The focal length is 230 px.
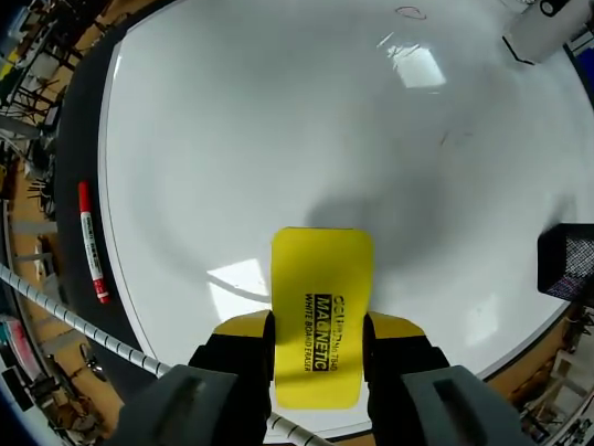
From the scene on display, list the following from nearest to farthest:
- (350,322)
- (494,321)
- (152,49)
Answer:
(350,322)
(494,321)
(152,49)

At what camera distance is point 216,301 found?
7.04 inches

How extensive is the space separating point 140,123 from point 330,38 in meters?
0.206

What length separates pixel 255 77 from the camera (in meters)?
0.174

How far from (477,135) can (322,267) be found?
0.637 ft

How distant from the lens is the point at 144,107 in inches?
7.24

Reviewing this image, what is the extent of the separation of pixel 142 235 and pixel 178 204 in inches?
2.04

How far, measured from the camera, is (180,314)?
0.182 metres

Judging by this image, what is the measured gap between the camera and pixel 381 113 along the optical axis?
0.165 m

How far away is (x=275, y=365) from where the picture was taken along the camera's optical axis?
98 mm

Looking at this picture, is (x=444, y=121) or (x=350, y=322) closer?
(x=350, y=322)

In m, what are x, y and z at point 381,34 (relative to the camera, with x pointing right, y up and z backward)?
(0.079, 0.186, -0.163)

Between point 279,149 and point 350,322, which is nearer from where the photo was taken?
point 350,322

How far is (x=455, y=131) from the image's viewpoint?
0.523ft

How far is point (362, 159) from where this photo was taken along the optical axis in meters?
0.167

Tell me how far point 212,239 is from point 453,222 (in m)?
0.198

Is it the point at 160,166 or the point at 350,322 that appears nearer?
the point at 350,322

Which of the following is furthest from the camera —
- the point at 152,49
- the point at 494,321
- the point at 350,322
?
the point at 152,49

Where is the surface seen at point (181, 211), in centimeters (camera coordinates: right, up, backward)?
(-9.8, 0.9, -18.0)

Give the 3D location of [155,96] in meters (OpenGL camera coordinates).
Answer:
(-0.152, 0.127, -0.183)

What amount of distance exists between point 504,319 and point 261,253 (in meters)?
0.258

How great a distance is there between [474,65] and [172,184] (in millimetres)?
331

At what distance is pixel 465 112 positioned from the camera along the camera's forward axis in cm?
15.8
